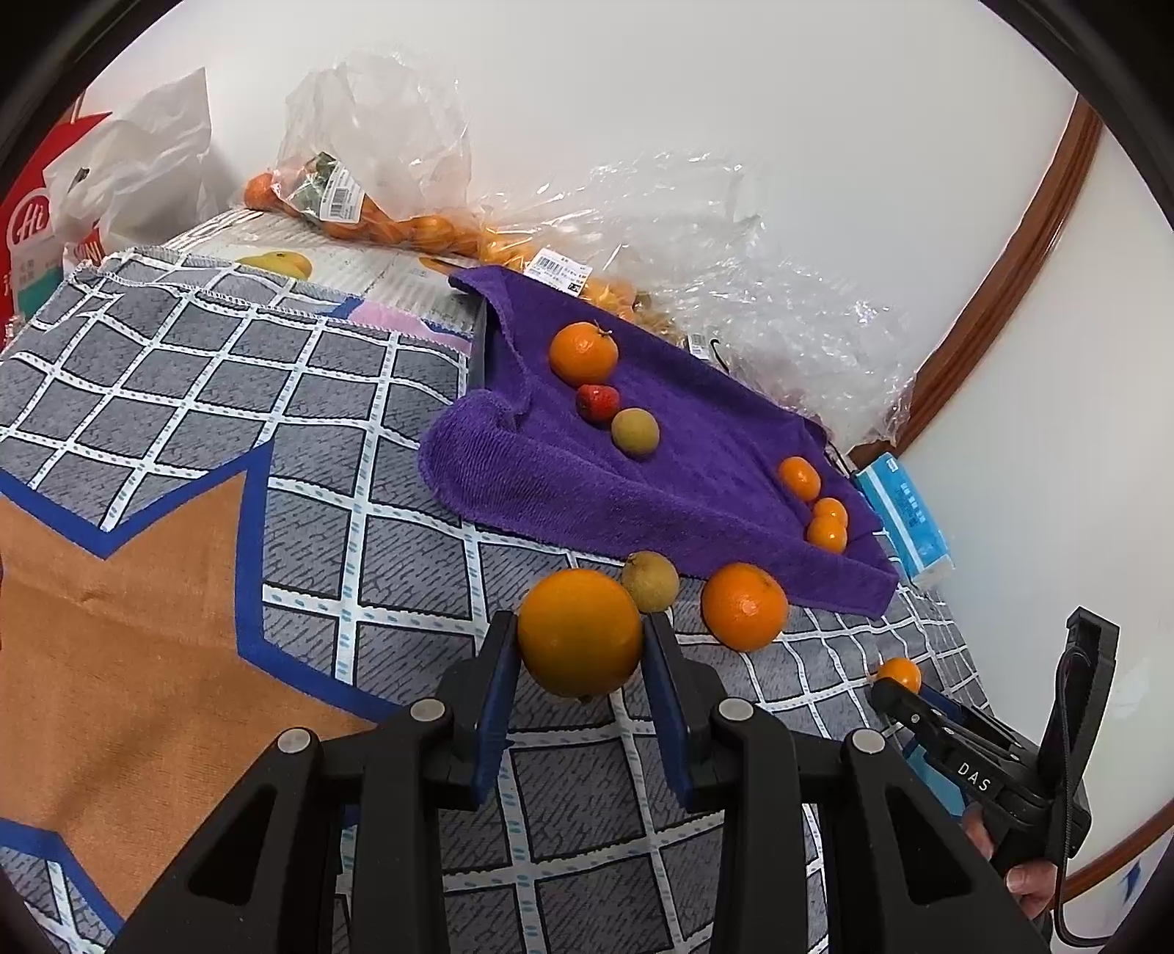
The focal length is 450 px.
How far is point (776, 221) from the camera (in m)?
0.429
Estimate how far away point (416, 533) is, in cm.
14.4
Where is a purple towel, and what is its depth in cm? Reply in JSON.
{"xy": [511, 455], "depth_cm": 14.9}
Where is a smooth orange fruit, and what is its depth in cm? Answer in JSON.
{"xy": [580, 641], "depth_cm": 10.2}
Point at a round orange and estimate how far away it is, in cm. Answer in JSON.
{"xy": [585, 352], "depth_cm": 25.6}
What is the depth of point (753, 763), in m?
0.062
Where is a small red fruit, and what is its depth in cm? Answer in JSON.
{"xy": [596, 402], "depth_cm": 23.9}
